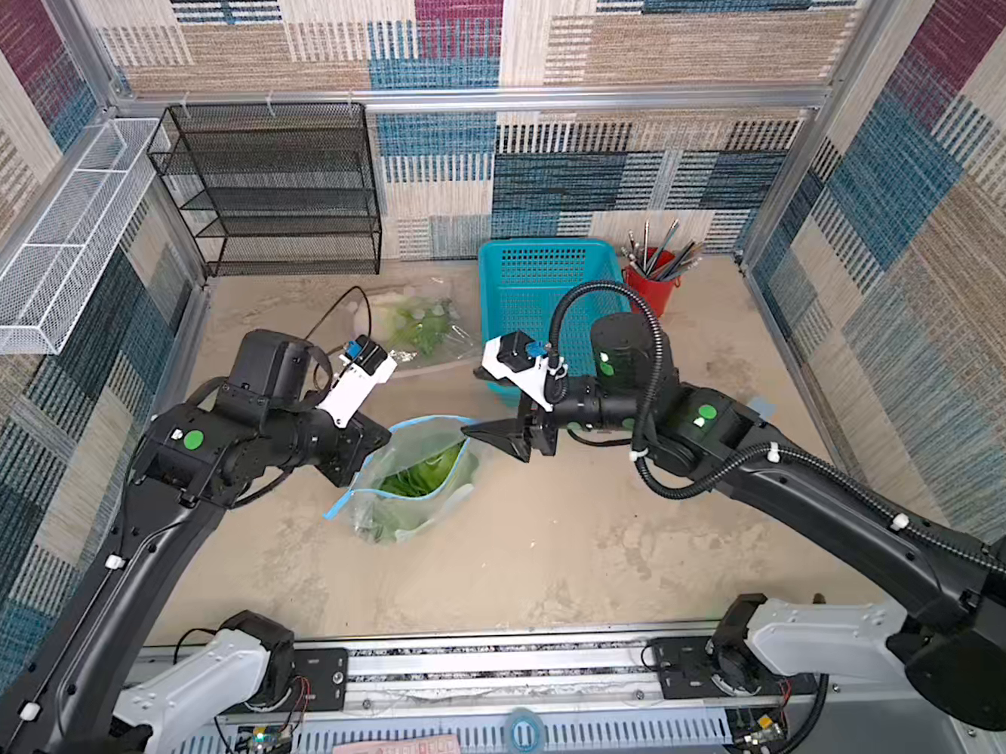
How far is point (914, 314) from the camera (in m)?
0.823
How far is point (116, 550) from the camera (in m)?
0.411
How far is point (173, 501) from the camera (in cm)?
42.5
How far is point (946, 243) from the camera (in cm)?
75.9
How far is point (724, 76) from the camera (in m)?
0.954
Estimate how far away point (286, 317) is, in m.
1.148
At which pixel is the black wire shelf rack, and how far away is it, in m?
(252, 184), 1.109 m
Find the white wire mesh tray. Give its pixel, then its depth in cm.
(38, 303), 71.7 cm
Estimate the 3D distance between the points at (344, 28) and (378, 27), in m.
0.053
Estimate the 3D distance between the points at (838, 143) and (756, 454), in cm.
74.9
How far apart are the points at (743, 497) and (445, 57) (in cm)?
76.3
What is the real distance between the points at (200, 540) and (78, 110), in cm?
76.7
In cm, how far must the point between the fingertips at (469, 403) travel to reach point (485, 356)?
10.9
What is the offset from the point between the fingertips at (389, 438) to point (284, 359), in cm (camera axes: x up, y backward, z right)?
10.6, 16.6, -7.6
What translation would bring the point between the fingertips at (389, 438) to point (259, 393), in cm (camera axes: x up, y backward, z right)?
7.8, 18.4, -9.2
